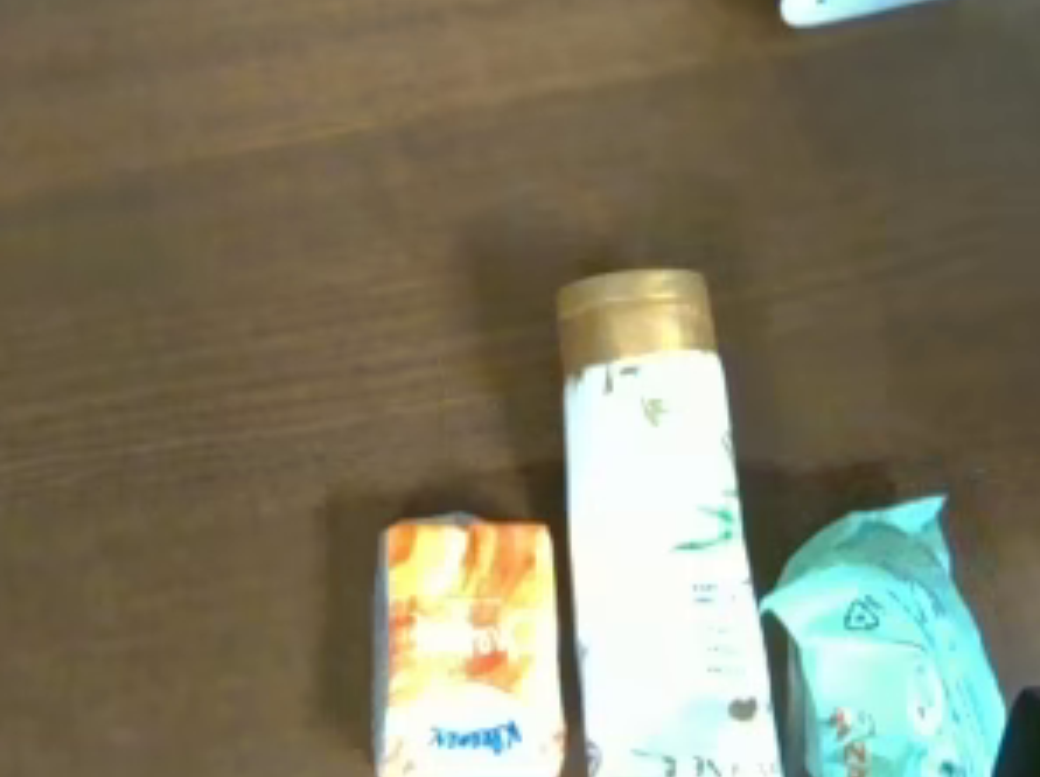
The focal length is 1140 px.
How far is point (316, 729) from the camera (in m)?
0.356
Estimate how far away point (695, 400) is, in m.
0.336
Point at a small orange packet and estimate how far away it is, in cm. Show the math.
Pixel: (474, 729)
Edge pixels: (376, 651), (558, 651)
Size in pixels = 558 - 376 = 182 px
Physical size ≈ 5.4 cm
Distance = focal length × physical size / size in pixels = 1140 × 5.4 / 182 = 33.8 cm
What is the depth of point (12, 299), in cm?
39.1
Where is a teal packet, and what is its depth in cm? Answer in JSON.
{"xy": [894, 722], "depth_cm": 31.3}
